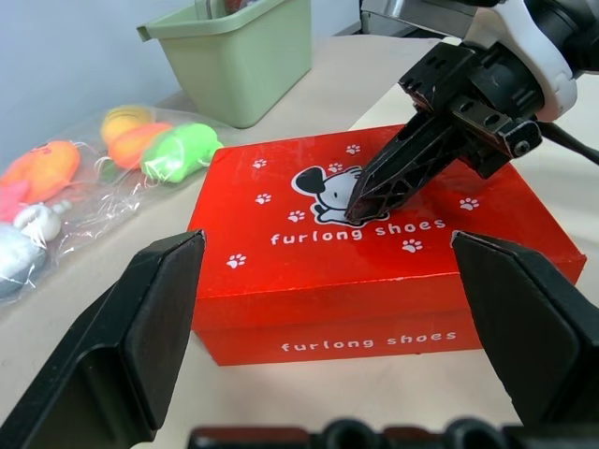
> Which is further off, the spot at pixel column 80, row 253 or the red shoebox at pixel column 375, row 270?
the spot at pixel column 80, row 253
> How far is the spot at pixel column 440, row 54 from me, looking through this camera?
about 17.3 cm
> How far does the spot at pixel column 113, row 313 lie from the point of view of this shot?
about 6.3 cm
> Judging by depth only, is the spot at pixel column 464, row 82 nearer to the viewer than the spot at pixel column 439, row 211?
yes
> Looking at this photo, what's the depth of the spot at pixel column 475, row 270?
about 9.3 cm
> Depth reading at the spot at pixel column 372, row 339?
about 21.3 cm
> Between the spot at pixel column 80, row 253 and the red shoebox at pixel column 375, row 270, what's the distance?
about 30.6 cm
